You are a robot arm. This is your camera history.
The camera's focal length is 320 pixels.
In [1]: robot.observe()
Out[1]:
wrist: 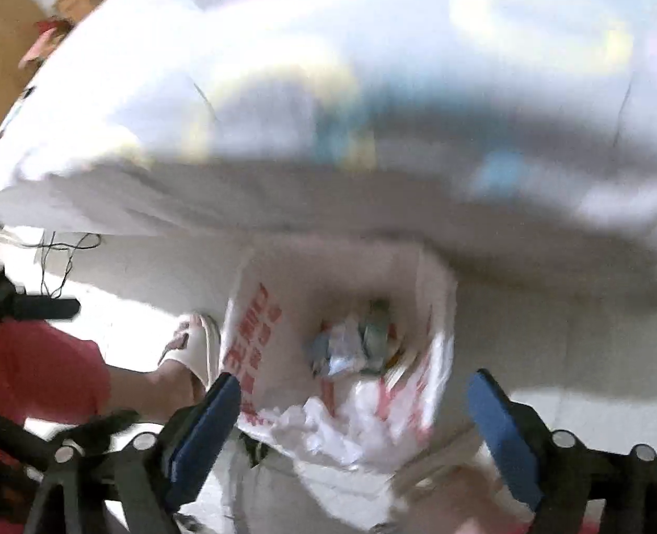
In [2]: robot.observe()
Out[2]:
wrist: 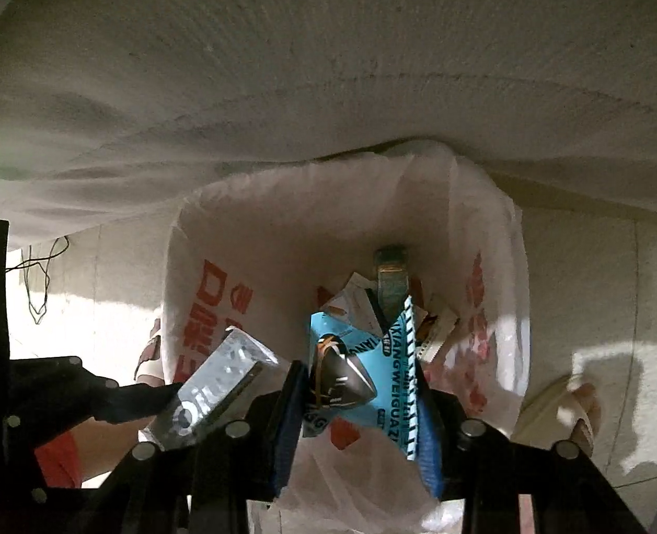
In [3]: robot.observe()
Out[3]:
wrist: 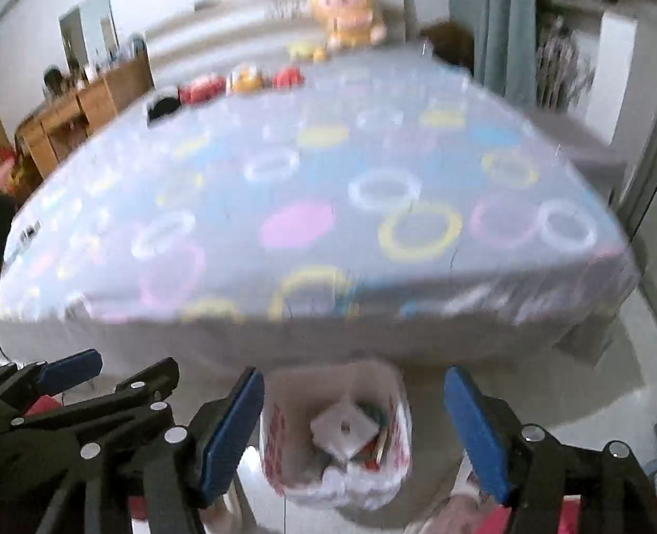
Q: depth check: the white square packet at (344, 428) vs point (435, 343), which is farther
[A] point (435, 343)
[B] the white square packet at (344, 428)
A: [B] the white square packet at (344, 428)
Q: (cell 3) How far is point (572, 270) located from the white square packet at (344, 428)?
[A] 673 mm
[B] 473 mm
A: [B] 473 mm
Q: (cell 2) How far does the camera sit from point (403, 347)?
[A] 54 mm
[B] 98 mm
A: [B] 98 mm
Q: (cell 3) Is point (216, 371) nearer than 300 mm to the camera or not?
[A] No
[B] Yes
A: [A] No
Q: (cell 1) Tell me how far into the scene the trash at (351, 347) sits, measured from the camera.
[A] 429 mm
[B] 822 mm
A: [A] 429 mm
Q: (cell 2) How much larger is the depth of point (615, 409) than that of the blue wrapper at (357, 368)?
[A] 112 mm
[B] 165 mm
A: [B] 165 mm
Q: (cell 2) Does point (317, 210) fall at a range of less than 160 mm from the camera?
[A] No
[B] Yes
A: [A] No
